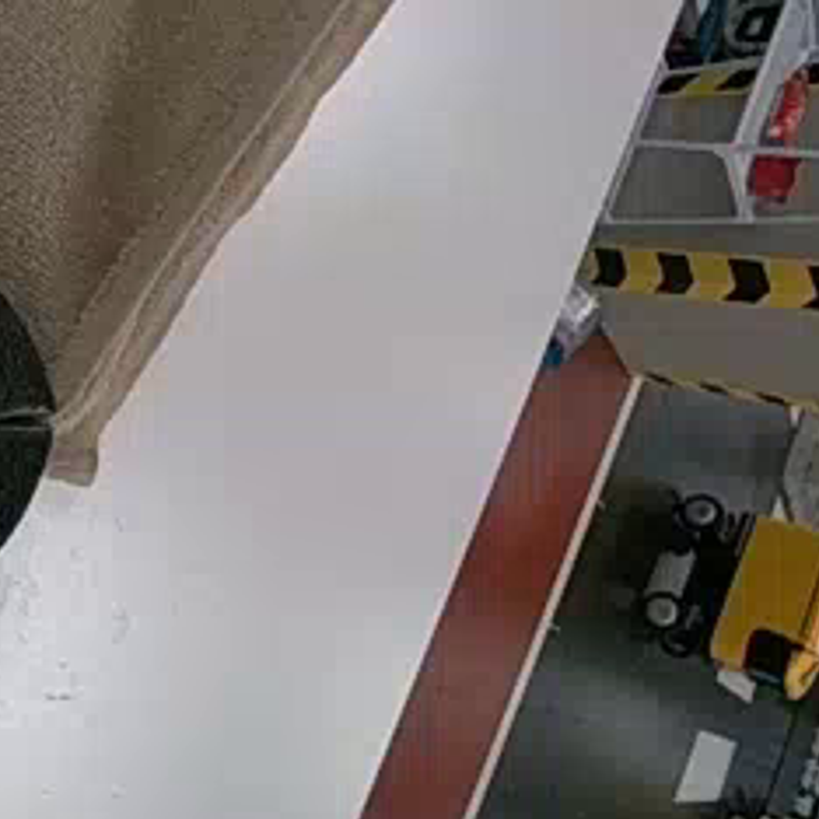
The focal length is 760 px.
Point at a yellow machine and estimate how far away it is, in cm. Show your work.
Pixel: (785, 600)
Endpoints: (757, 679), (809, 530)
Size in the image = √((809 - 757)² + (679 - 530)²) = 158 px
True size ≈ 71.8 cm
Depth = focal length · true size / size in the image = 760 · 71.8 / 158 = 345.4 cm
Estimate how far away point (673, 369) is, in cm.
266.1
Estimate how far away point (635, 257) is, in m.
2.202
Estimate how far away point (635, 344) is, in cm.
260.5
